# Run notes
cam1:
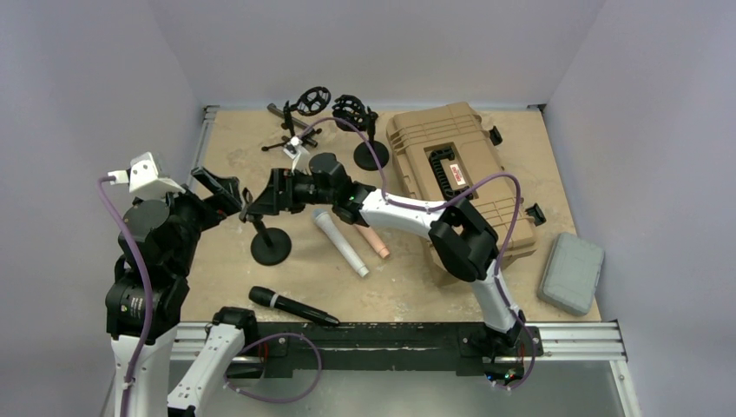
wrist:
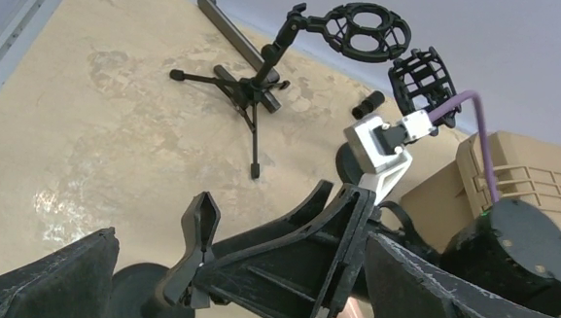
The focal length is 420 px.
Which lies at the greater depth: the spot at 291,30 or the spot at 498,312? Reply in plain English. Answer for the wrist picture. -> In terms of distance to the camera, between the spot at 291,30 and the spot at 498,312 the larger belongs to the spot at 291,30.
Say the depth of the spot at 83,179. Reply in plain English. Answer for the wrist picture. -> The scene depth at the spot at 83,179 is 48.8 cm.
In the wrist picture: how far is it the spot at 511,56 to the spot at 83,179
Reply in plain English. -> The segment joining the spot at 511,56 and the spot at 83,179 has a length of 71.8 cm.
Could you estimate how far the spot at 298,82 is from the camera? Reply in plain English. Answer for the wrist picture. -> Looking through the camera, the spot at 298,82 is about 72.8 cm away.
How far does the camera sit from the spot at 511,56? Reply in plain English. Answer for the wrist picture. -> The spot at 511,56 appears at a camera distance of 74.5 cm.
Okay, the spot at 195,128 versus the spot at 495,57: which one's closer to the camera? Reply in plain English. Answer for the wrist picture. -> Of the spot at 195,128 and the spot at 495,57, the camera is closer to the spot at 195,128.
